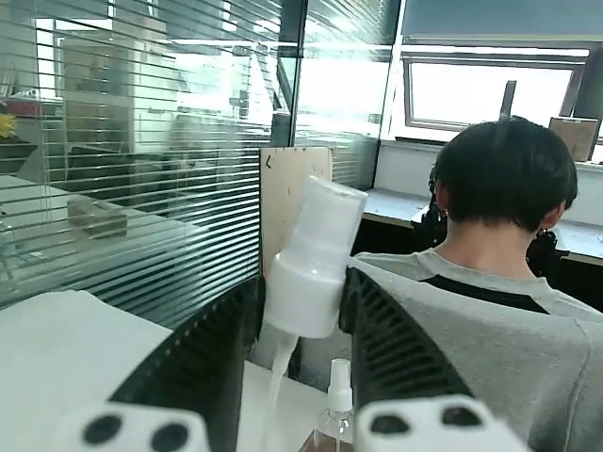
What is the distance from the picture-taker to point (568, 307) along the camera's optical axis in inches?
21.90

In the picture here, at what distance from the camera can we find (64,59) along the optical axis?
77.9cm

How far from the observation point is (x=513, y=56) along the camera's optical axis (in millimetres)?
2023

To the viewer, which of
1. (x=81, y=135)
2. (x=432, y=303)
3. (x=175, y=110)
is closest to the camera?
(x=432, y=303)

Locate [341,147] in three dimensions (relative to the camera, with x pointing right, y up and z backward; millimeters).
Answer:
(130, 335, -1799)

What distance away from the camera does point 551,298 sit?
579mm

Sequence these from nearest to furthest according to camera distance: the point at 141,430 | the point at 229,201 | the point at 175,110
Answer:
the point at 141,430 → the point at 175,110 → the point at 229,201

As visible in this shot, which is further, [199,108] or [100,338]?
[199,108]

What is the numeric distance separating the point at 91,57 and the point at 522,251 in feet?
2.784

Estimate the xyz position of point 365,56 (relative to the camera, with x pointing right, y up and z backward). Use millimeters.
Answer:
(232, 727, -1819)

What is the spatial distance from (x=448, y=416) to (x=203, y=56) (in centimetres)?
112.6

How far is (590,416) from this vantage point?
0.500m

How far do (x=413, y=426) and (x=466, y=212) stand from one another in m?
0.632

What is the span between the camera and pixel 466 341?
1.710 ft

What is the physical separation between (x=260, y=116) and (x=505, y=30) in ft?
4.587

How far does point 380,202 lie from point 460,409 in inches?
69.68

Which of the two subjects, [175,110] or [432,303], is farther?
[175,110]

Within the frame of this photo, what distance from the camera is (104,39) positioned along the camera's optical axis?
2.744ft

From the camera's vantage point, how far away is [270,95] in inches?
52.11

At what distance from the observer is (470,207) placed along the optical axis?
65.7 cm

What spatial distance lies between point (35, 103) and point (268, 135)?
0.695 m

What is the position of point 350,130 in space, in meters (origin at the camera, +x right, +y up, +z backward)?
(0.175, 0.417, -1.848)

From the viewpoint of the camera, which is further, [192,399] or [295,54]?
[295,54]
